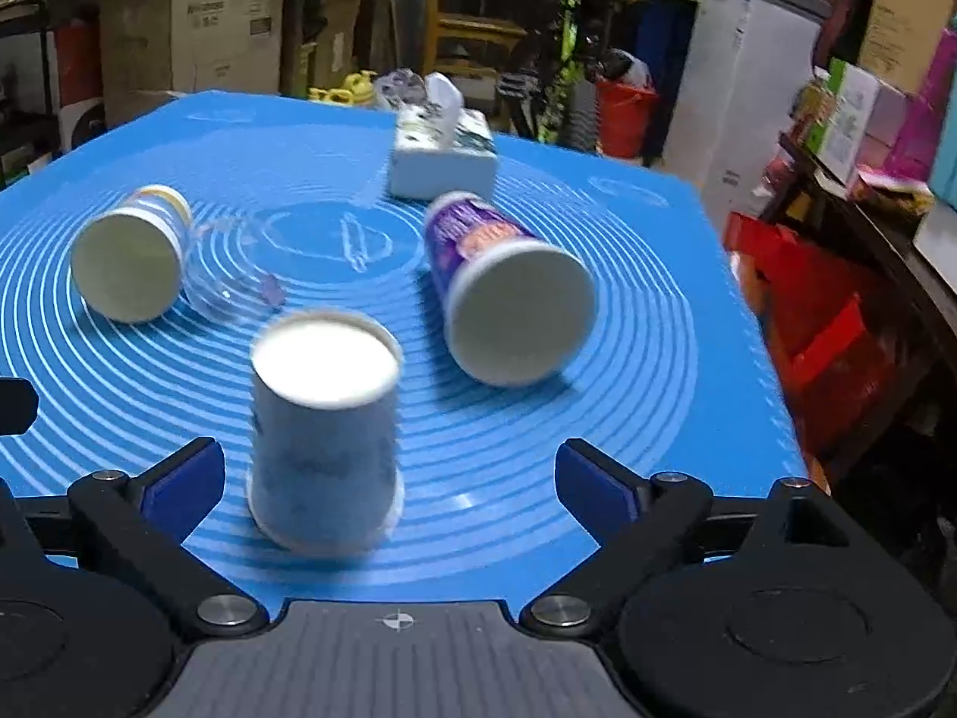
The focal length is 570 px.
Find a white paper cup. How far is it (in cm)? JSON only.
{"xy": [325, 428], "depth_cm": 17.7}
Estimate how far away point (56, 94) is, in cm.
104.4
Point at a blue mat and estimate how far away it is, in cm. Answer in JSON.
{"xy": [628, 428], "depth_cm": 28.1}
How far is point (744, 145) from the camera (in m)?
1.235
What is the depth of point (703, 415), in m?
0.293
